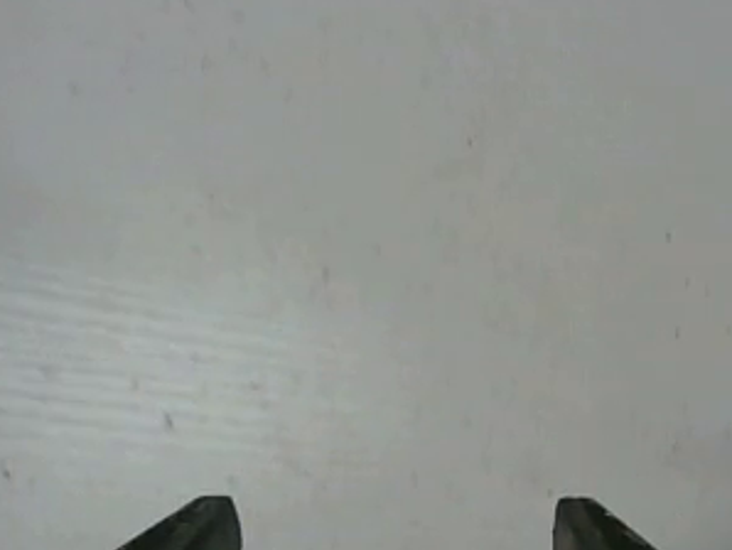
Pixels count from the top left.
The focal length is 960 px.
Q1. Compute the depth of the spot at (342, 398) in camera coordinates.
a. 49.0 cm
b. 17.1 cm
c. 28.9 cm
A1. c. 28.9 cm

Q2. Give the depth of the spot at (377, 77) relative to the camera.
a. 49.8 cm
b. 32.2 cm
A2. b. 32.2 cm

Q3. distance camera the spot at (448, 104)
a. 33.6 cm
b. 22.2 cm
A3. a. 33.6 cm

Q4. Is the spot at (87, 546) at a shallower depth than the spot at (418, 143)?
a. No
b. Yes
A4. b. Yes

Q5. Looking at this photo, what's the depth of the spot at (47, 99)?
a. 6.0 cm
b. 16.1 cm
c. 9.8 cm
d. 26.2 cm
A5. d. 26.2 cm

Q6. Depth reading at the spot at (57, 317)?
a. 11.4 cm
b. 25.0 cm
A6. b. 25.0 cm

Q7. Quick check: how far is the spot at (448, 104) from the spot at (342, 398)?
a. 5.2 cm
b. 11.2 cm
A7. b. 11.2 cm

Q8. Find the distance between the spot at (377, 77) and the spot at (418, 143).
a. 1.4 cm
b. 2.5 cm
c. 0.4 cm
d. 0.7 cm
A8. b. 2.5 cm

